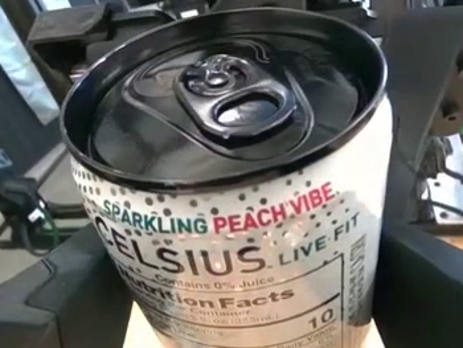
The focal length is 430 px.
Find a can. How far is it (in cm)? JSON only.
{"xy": [225, 119], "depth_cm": 7.3}
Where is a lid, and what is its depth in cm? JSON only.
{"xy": [240, 91], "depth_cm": 7.6}
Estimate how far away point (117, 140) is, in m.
0.08
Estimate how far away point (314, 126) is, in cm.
7.0
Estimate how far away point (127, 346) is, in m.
0.53
